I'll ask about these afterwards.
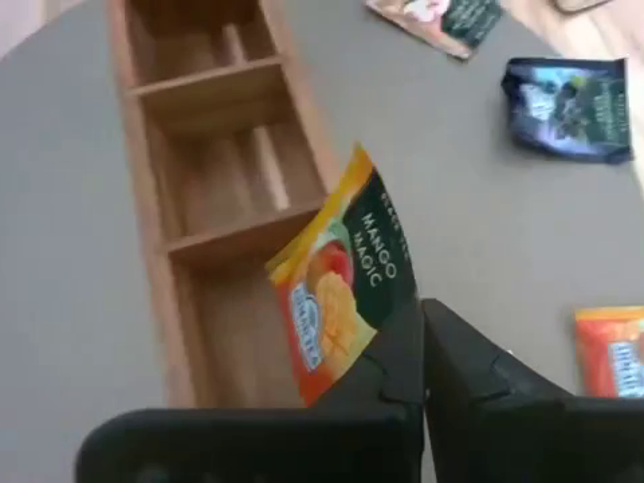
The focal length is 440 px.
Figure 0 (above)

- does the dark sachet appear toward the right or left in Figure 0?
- Right.
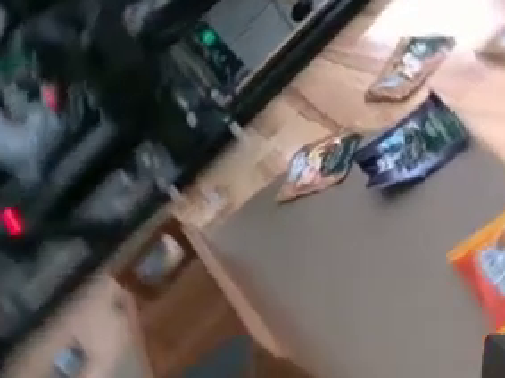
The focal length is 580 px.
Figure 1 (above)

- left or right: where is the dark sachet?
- Right.
